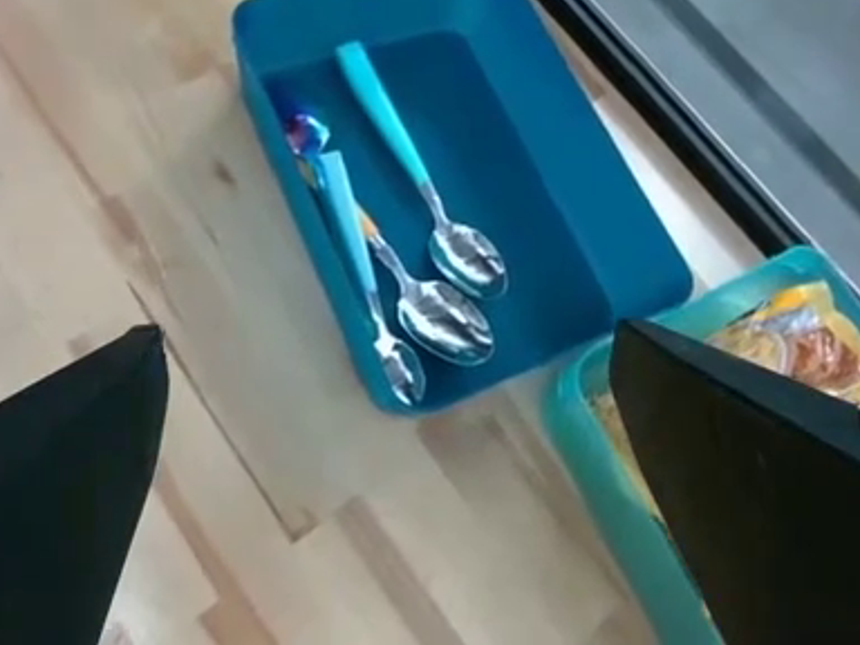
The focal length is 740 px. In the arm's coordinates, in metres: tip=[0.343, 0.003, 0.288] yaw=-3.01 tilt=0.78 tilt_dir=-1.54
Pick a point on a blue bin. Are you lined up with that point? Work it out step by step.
Blue bin: at (531, 175)
Going straight down, the gripper lands at: (305, 508)
Offset right in the picture ≈ 0.144 m
Offset up in the picture ≈ 0.209 m
Picture right, in the arm's axes = (cos(yaw), sin(yaw)) = (cos(-3.01), sin(-3.01)) = (-0.991, -0.131)
Picture up, in the arm's axes = (-sin(yaw), cos(yaw)) = (0.131, -0.991)
Move = offset right × picture right + offset up × picture up = 0.144 × (-0.991, -0.131) + 0.209 × (0.131, -0.991) = (-0.115, -0.226) m
Goal = tip + move = (0.343, 0.003) + (-0.115, -0.226) = (0.228, -0.223) m
Length of the move = √((-0.115)² + (-0.226)²) = 0.254 m
Lined up (within 0.02 m)? 0.254 ≥ 0.02, so no
